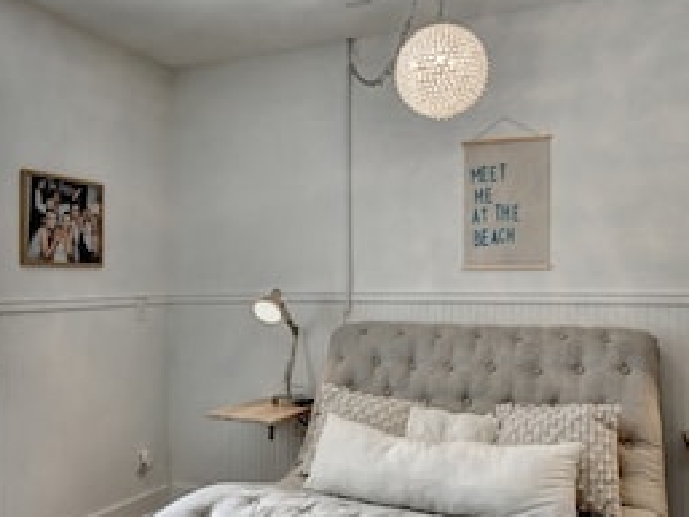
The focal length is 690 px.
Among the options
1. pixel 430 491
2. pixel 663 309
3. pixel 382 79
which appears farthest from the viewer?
pixel 382 79

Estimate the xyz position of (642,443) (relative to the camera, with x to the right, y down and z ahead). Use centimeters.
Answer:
(112, 71, 261)

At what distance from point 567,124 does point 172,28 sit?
6.45ft

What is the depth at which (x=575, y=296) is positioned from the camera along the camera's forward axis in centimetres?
316

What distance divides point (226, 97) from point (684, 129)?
7.76ft

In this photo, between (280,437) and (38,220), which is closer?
(38,220)

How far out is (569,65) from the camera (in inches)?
127

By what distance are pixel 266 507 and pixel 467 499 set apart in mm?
626

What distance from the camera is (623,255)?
3.09 meters

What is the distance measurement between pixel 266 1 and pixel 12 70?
1.17 meters

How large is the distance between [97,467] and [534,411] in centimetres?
219

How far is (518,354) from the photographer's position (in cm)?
297

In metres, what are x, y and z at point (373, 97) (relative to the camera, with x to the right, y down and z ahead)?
(0.14, -0.82, 3.61)

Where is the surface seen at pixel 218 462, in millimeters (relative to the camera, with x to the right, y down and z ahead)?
(-722, 1163, 3843)

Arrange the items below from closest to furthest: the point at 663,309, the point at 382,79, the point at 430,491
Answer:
1. the point at 430,491
2. the point at 663,309
3. the point at 382,79

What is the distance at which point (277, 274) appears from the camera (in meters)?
3.81

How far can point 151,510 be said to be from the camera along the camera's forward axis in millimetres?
3772

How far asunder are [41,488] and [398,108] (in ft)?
8.25

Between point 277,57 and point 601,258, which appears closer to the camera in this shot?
point 601,258

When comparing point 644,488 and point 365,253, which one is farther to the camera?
point 365,253

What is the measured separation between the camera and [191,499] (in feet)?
6.82

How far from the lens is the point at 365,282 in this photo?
3.60 metres

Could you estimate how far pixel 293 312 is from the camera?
147 inches
